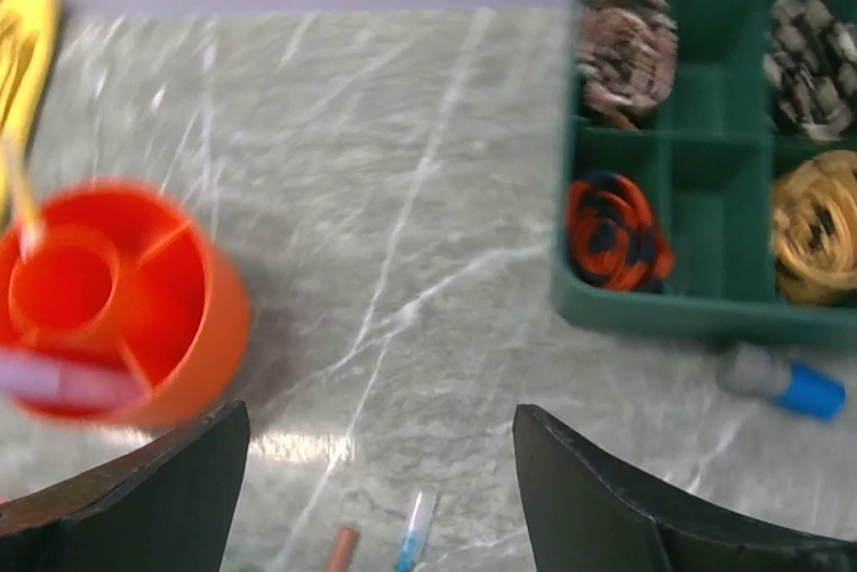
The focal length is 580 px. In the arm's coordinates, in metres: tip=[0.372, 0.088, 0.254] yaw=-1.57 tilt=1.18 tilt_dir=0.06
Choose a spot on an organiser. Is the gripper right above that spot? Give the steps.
Organiser: at (704, 161)
Spot straight below the gripper: (444, 483)
Error right in the picture ≈ 0.176 m
Error up in the picture ≈ 0.200 m
Picture right, in the arm's axes = (cos(yaw), sin(yaw)) = (cos(-1.57), sin(-1.57)) = (0.001, -1.000)
Picture up, in the arm's axes = (-sin(yaw), cos(yaw)) = (1.000, 0.001)
Move = error right × picture right + error up × picture up = 0.176 × (0.001, -1.000) + 0.200 × (1.000, 0.001) = (0.200, -0.176) m
Target = tip + move = (0.372, 0.088) + (0.200, -0.176) = (0.572, -0.088) m
Length of the move = √(0.200² + (-0.176)²) = 0.266 m
Lined up (within 0.02 m)? 0.266 ≥ 0.02, so no
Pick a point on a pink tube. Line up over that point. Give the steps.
Pink tube: at (38, 378)
Spot straight below the gripper: (444, 483)
Error right in the picture ≈ -0.223 m
Error up in the picture ≈ 0.052 m
Picture right, in the arm's axes = (cos(yaw), sin(yaw)) = (cos(-1.57), sin(-1.57)) = (0.001, -1.000)
Picture up, in the arm's axes = (-sin(yaw), cos(yaw)) = (1.000, 0.001)
Move = error right × picture right + error up × picture up = -0.223 × (0.001, -1.000) + 0.052 × (1.000, 0.001) = (0.052, 0.223) m
Target = tip + move = (0.372, 0.088) + (0.052, 0.223) = (0.424, 0.311) m
Length of the move = √(0.052² + 0.223²) = 0.229 m
Lined up already (within 0.02 m)? 0.229 ≥ 0.02, so no
